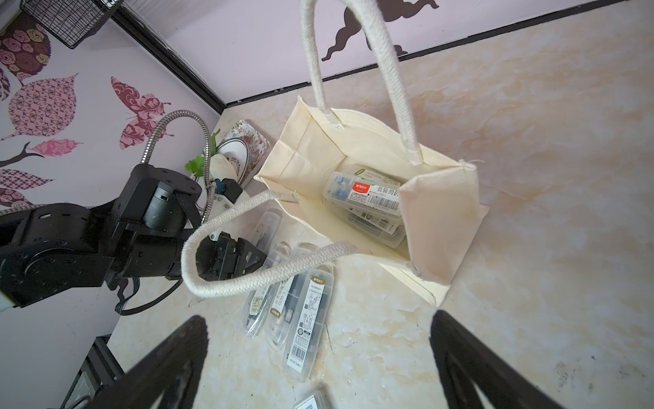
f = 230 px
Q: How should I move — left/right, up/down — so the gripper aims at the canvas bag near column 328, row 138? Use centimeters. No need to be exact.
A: Right by 1 centimetre; up by 1 centimetre
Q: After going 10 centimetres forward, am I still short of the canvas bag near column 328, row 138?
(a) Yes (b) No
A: a
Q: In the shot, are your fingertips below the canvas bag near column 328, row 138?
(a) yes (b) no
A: a
